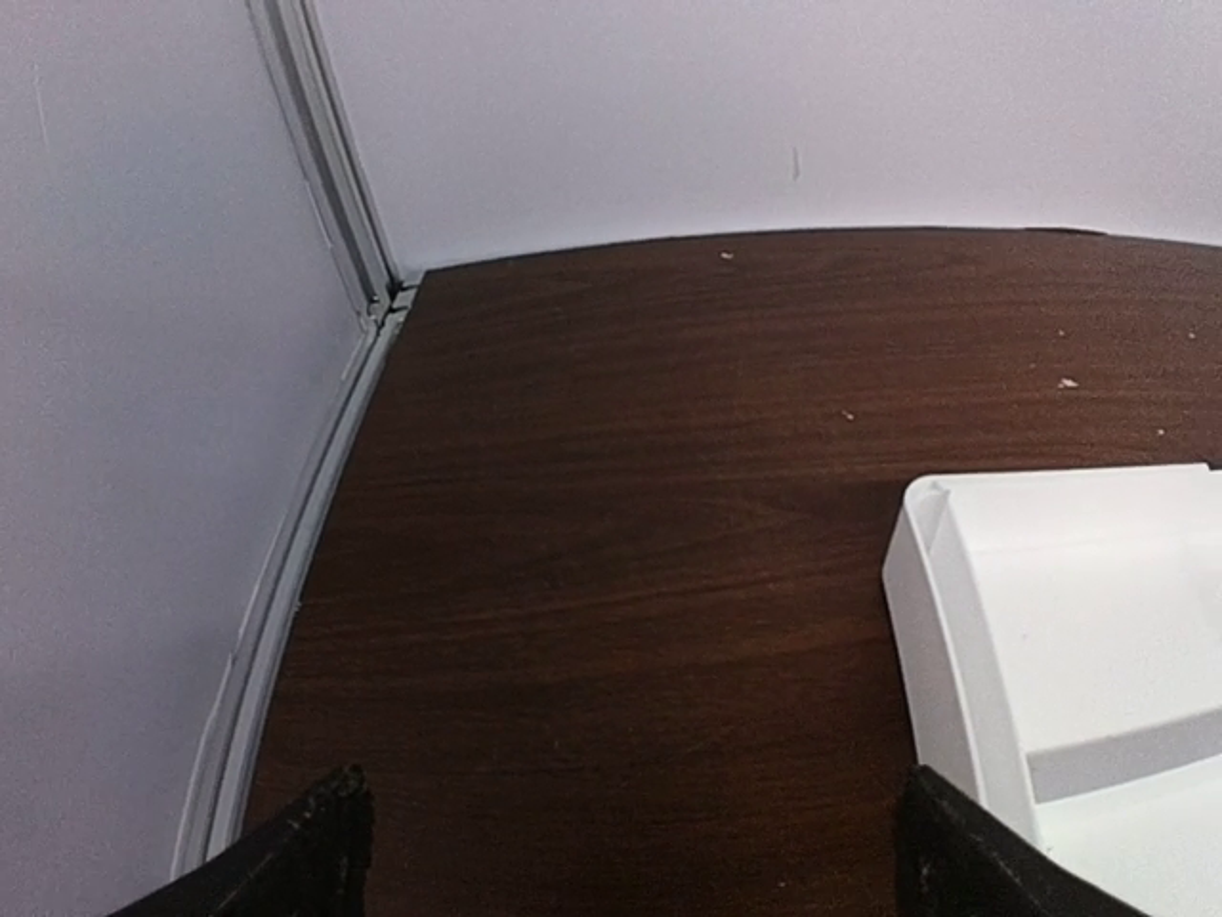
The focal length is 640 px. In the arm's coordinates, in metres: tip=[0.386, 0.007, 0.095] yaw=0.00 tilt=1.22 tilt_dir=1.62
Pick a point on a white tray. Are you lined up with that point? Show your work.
White tray: at (1054, 597)
Going straight down, the gripper lands at: (666, 887)
Error right in the picture ≈ 0.141 m
Error up in the picture ≈ 0.080 m
Picture right, in the arm's axes = (cos(yaw), sin(yaw)) = (cos(0.00), sin(0.00)) = (1.000, 0.000)
Picture up, in the arm's axes = (-sin(yaw), cos(yaw)) = (0.000, 1.000)
Move = error right · picture right + error up · picture up = 0.141 · (1.000, 0.000) + 0.080 · (0.000, 1.000) = (0.141, 0.080) m
Target = tip + move = (0.386, 0.007) + (0.141, 0.080) = (0.527, 0.087) m
Length of the move = √(0.141² + 0.080²) = 0.162 m
Lined up (within 0.02 m)? 0.162 ≥ 0.02, so no
